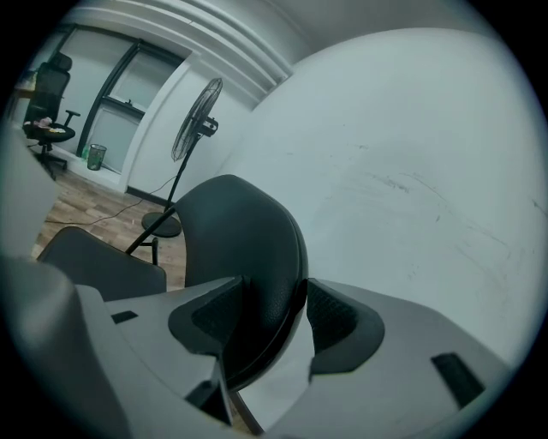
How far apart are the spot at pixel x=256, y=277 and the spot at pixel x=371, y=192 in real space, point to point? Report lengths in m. It comes to 0.293 metres.
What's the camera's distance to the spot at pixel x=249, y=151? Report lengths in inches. That's 33.2 inches.
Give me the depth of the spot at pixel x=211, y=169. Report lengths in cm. Roughly 149.2 centimetres.
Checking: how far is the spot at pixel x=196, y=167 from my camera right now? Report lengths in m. 1.393 metres, roughly.
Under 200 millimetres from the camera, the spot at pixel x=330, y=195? no
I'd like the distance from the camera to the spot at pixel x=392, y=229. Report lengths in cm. Looks like 19.7 centimetres.
